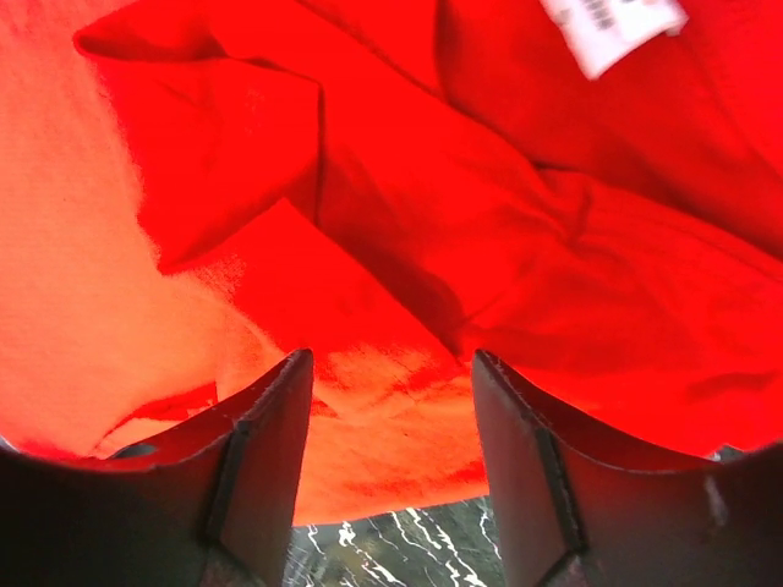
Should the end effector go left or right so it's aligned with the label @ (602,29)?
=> right
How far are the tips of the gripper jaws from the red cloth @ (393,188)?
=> roughly 5.3 cm
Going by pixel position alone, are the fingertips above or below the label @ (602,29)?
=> below
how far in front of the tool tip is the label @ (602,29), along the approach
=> roughly 1.6 cm
